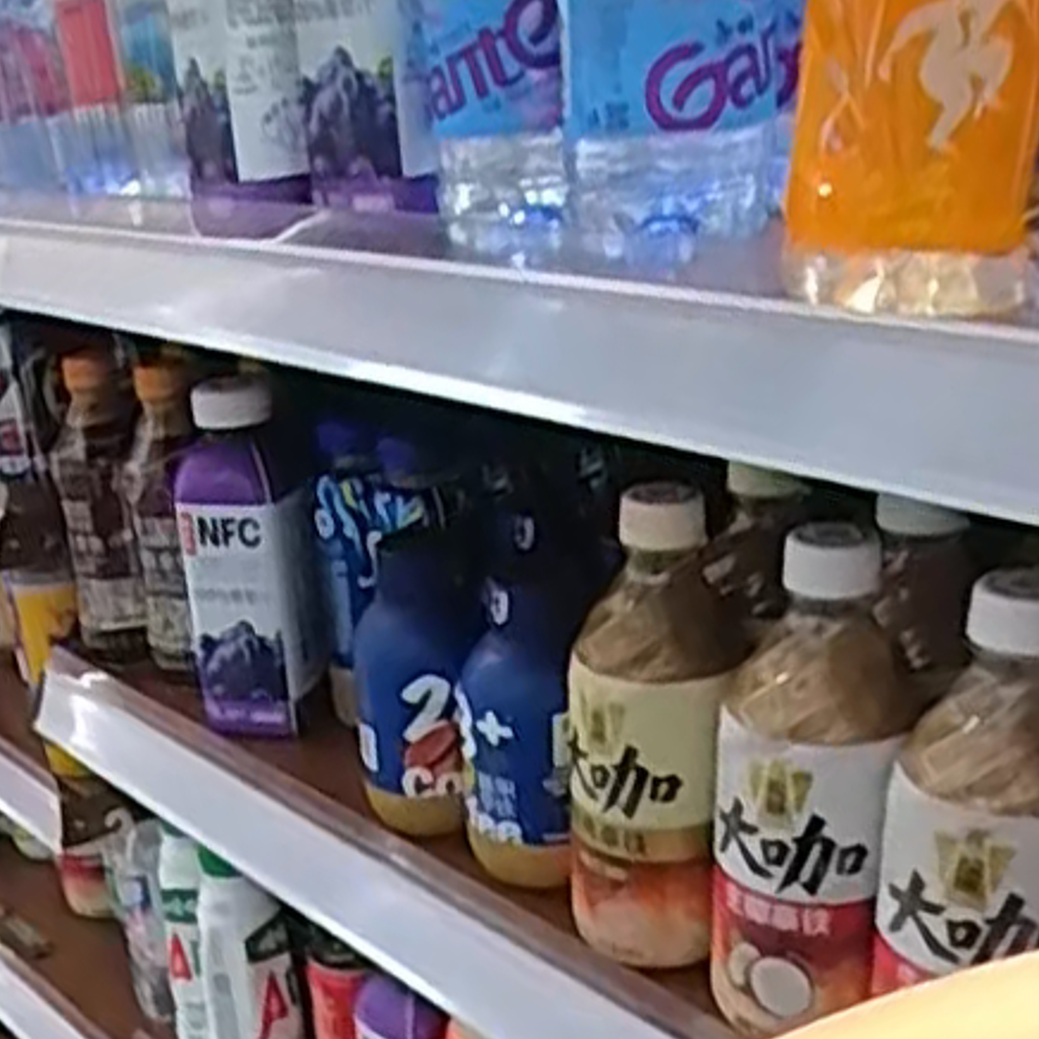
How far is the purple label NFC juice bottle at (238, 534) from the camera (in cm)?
82.2
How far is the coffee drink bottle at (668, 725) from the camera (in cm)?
56.4
